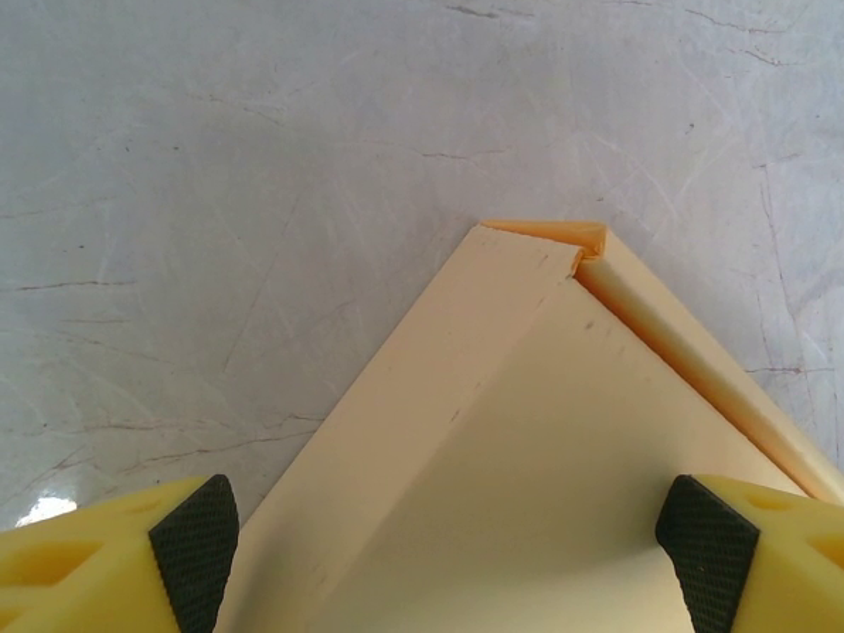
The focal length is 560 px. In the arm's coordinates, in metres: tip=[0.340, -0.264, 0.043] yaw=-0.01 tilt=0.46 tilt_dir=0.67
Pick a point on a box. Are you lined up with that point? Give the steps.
Box: pixel (538, 435)
Where the gripper would land: (449, 505)
Offset right in the image ≈ 0.008 m
Offset up in the image ≈ 0.018 m
Image right, in the arm's axes = (cos(yaw), sin(yaw)) = (cos(-0.01), sin(-0.01)) = (1.000, -0.010)
Image up, in the arm's axes = (-sin(yaw), cos(yaw)) = (0.010, 1.000)
Move = offset right * image right + offset up * image up = 0.008 * (1.000, -0.010) + 0.018 * (0.010, 1.000) = (0.008, 0.018) m
New position = tip + move = (0.340, -0.264) + (0.008, 0.018) = (0.348, -0.246) m
Length of the move = sqrt(0.008^2 + 0.018^2) = 0.01970 m
Lined up (within 0.02 m)? 0.01970 < 0.02, so yes
